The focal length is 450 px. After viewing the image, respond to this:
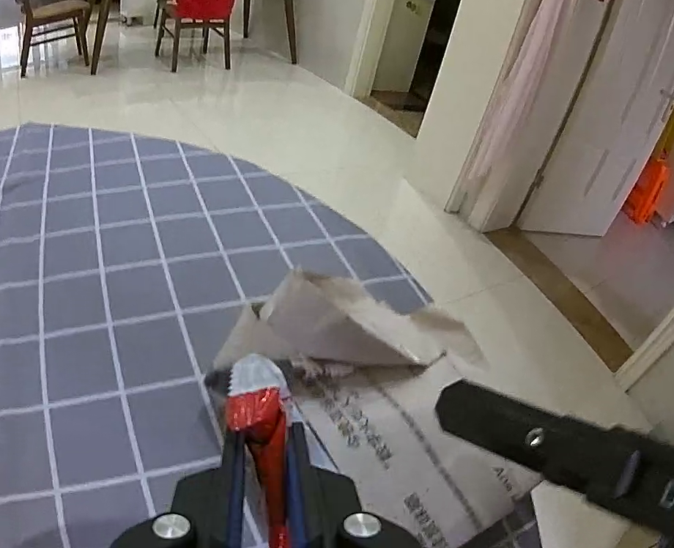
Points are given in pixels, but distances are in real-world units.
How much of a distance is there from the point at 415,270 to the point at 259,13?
280.5 cm

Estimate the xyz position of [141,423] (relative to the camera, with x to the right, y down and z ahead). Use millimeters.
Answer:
(-75, 57, 155)

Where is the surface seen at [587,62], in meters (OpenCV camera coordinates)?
(1.009, -0.839, 1.429)

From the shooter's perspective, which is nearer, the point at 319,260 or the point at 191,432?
the point at 191,432

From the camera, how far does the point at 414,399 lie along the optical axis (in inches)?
6.51

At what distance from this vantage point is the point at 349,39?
2563mm

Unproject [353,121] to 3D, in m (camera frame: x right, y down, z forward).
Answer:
(0.109, -0.835, 2.377)

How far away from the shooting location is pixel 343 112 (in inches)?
96.04

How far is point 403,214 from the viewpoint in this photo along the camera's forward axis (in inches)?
68.32

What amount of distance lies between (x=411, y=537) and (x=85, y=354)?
6.15 inches

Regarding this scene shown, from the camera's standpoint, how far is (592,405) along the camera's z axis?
1.24 metres

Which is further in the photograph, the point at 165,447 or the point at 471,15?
the point at 471,15

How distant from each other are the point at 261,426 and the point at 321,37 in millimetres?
3095

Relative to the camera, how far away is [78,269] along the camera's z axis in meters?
0.20

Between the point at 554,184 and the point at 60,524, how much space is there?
206.4 cm

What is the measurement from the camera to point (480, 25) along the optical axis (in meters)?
1.44

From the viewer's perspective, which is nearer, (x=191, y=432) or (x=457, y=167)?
(x=191, y=432)

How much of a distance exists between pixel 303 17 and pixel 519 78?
1979mm

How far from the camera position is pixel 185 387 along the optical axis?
0.568 feet

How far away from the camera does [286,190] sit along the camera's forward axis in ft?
1.00

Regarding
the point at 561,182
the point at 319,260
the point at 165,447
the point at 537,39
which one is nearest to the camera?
the point at 165,447

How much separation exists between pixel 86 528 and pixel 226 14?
9.345ft

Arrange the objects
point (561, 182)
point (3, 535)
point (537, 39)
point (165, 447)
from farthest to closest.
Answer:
point (561, 182)
point (537, 39)
point (165, 447)
point (3, 535)
